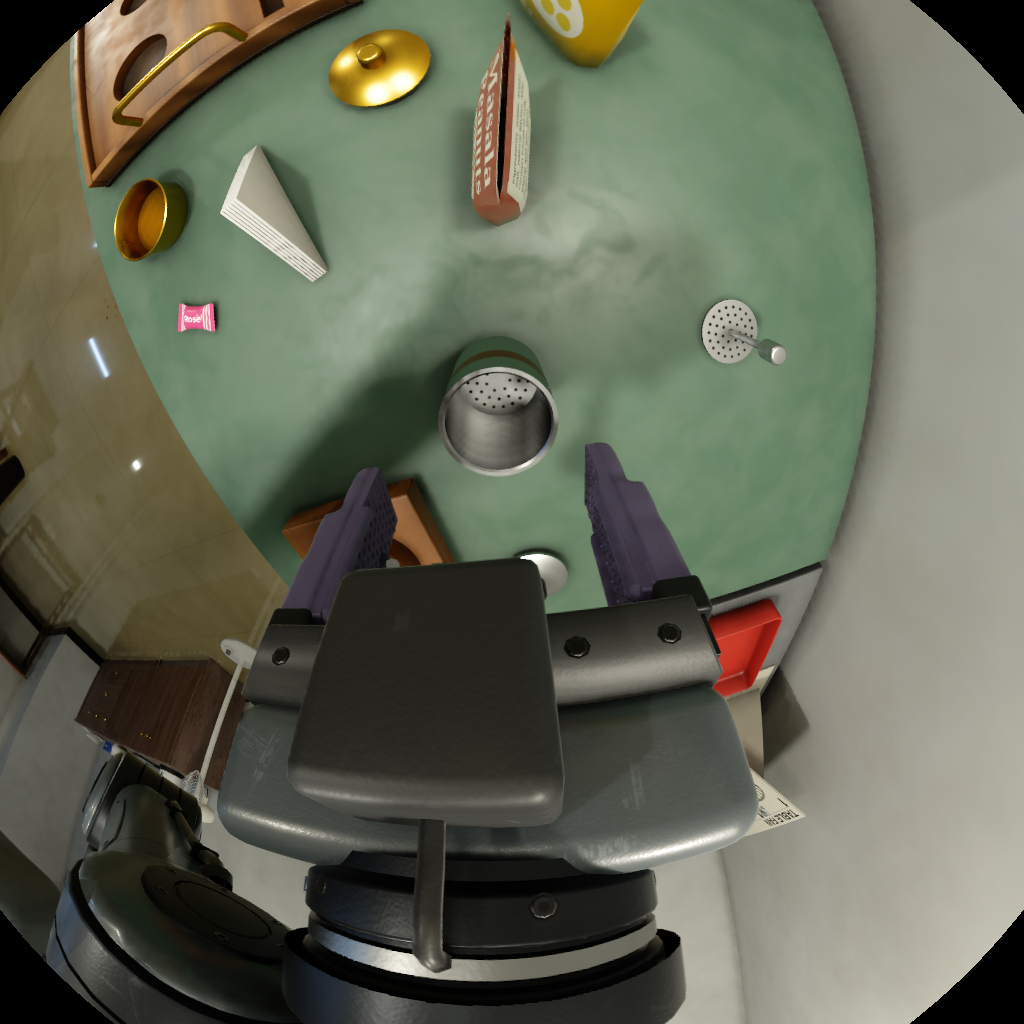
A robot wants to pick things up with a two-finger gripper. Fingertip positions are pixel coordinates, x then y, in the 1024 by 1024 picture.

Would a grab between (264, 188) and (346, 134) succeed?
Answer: No

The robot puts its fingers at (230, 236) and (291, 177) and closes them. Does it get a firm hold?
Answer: Yes

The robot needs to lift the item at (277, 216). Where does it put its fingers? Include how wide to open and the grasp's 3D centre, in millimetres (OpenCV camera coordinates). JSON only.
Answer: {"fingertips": [[229, 236], [293, 177]], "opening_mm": 51, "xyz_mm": [-138, -166, 135]}

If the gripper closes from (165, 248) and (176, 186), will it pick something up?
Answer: No

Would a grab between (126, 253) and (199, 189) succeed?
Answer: Yes

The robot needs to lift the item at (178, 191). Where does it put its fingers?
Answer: [[155, 270], [172, 165]]

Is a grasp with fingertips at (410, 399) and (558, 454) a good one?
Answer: Yes

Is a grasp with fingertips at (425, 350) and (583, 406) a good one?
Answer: Yes

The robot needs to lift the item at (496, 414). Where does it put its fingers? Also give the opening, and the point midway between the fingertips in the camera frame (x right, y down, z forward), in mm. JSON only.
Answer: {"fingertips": [[425, 403], [570, 401]], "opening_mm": 78, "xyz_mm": [-7, -59, 201]}

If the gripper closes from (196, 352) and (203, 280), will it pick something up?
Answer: Yes

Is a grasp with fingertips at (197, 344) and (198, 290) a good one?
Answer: Yes

